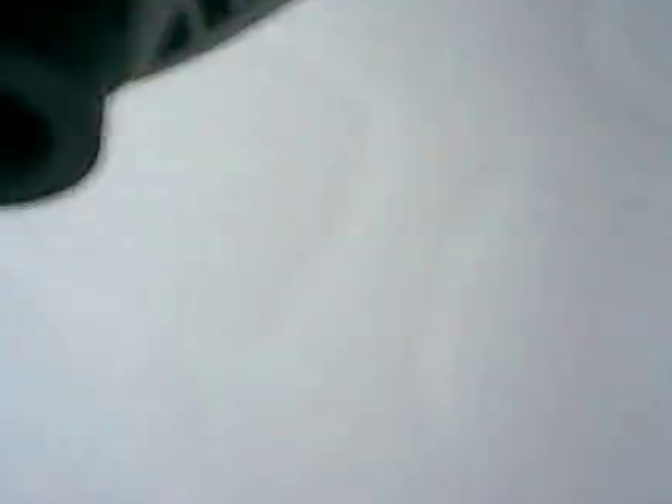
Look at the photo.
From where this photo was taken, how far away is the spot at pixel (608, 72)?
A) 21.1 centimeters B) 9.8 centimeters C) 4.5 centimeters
A
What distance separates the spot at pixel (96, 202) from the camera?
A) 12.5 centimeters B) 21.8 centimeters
B
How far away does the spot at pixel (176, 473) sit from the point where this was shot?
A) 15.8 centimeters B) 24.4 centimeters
B
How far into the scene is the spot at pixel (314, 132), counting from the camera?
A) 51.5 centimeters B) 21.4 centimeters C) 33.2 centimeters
B
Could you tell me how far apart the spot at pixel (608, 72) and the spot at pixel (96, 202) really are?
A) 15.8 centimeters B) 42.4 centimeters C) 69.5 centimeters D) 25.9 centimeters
A
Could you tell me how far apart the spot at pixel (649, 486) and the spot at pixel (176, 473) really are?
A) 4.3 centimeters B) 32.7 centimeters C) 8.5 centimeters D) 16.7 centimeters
D
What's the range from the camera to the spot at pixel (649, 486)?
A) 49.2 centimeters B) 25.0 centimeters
B
